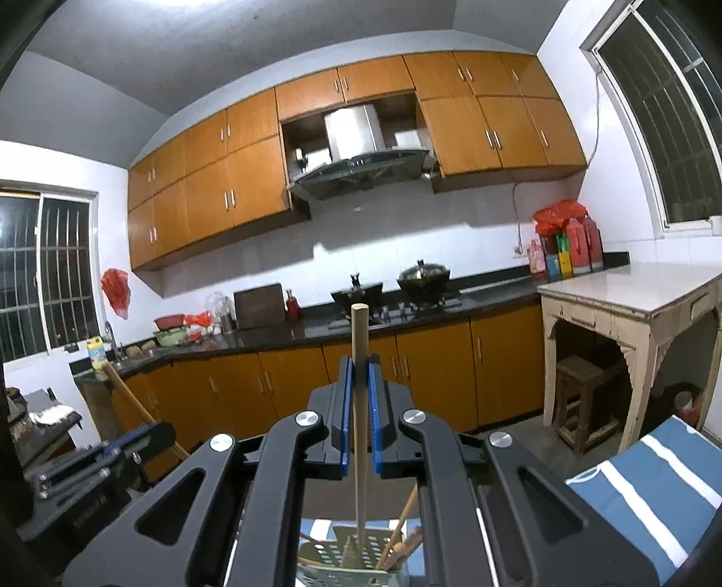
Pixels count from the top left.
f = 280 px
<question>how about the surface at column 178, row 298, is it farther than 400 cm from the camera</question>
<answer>no</answer>
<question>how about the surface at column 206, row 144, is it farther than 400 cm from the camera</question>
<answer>no</answer>
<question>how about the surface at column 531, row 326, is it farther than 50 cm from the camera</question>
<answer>yes</answer>
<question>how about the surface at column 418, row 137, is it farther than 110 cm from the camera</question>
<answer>yes</answer>
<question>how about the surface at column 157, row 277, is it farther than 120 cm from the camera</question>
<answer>yes</answer>
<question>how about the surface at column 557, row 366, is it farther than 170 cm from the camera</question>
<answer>no</answer>
